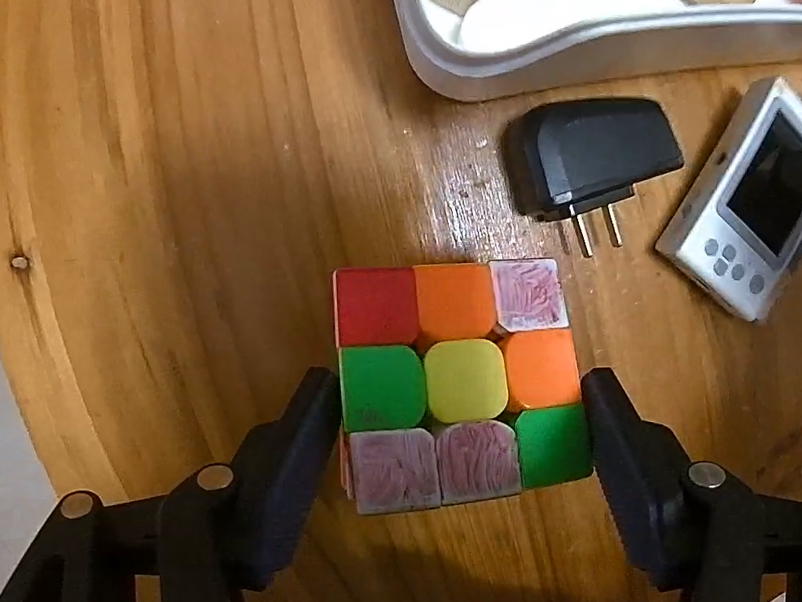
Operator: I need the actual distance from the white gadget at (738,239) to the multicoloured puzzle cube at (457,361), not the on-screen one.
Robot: about 5.0 in
